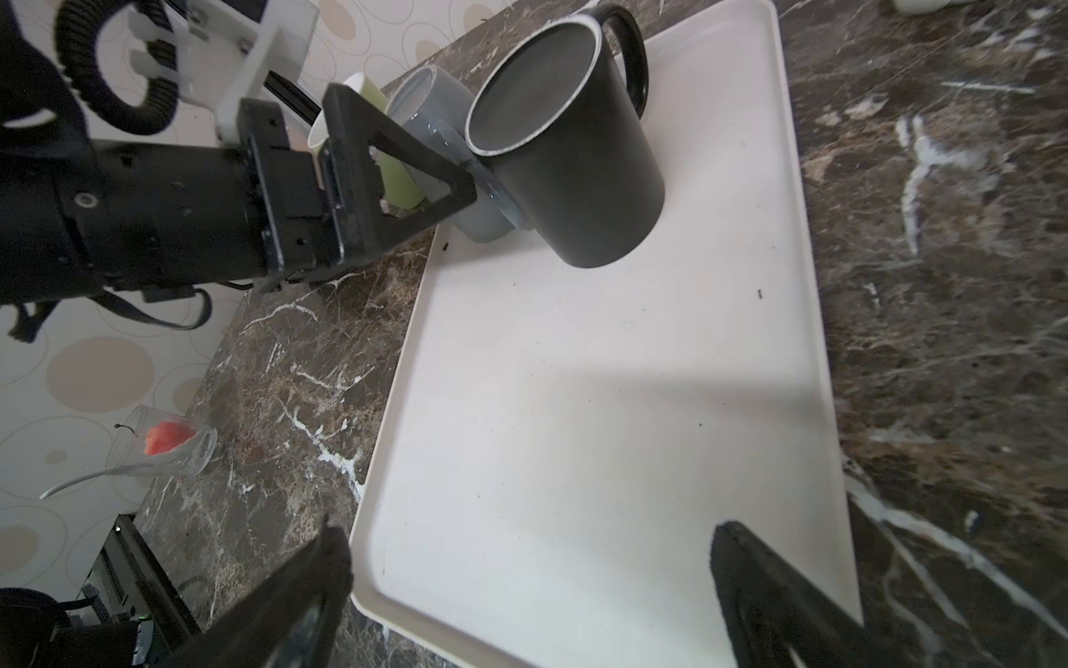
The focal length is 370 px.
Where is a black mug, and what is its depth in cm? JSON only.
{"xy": [554, 128], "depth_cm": 16.3}
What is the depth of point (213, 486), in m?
0.430
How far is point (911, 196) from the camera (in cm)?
16.4
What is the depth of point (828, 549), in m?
0.135
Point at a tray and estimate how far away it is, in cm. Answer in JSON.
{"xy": [609, 409], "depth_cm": 20.0}
